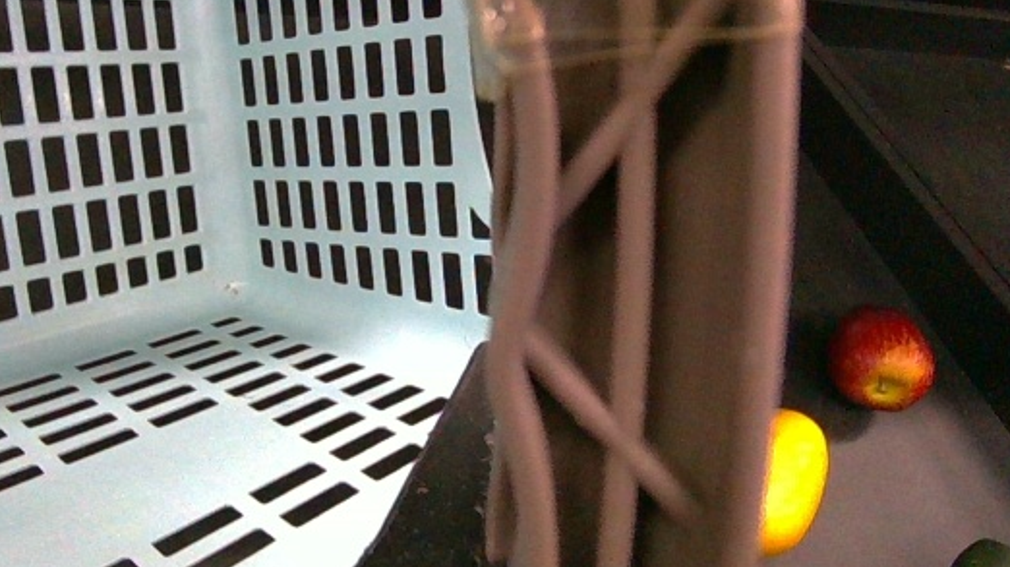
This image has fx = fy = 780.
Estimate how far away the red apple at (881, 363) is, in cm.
64.9
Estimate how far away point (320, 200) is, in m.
0.327
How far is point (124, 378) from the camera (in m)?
0.291
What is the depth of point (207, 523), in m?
0.215
